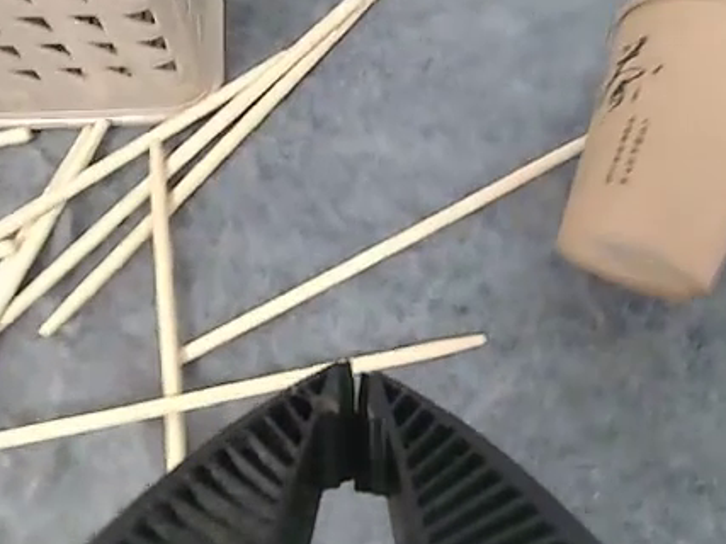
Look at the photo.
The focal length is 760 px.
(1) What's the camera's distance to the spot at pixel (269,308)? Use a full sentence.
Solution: The distance between the lens and the spot at pixel (269,308) is 11.2 inches.
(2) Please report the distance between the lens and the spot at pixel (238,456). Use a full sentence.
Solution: Along the camera's viewing axis, the spot at pixel (238,456) is 4.3 inches out.
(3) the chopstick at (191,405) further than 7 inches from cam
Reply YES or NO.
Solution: YES
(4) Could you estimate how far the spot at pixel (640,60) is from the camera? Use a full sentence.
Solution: The spot at pixel (640,60) is at a depth of 10.0 inches.
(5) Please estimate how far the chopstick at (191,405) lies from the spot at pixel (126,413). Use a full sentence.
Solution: Taking depth into account, the chopstick at (191,405) and the spot at pixel (126,413) are 0.9 inches apart.
